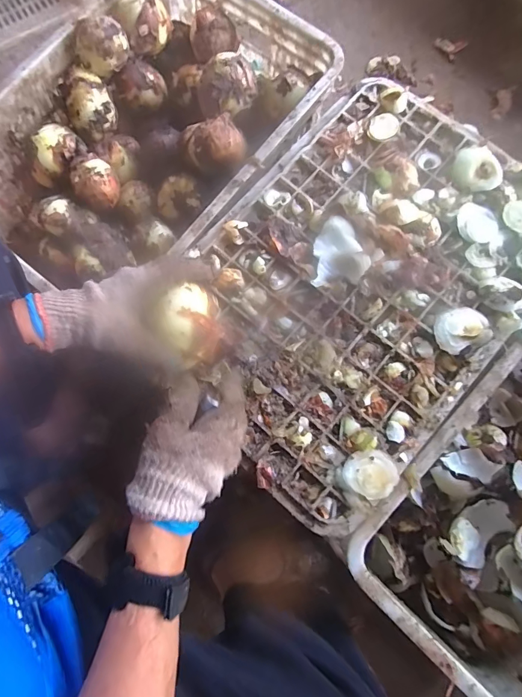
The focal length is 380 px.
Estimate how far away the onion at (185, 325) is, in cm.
37.6
